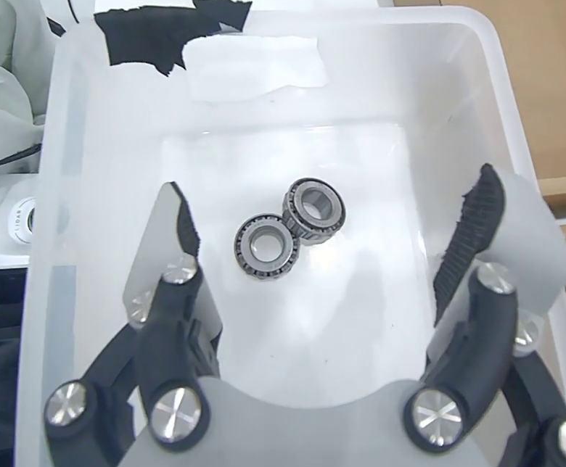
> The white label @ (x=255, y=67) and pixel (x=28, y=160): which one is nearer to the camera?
the white label @ (x=255, y=67)
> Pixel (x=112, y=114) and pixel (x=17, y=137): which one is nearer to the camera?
pixel (x=112, y=114)
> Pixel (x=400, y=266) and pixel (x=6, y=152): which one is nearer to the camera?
pixel (x=400, y=266)
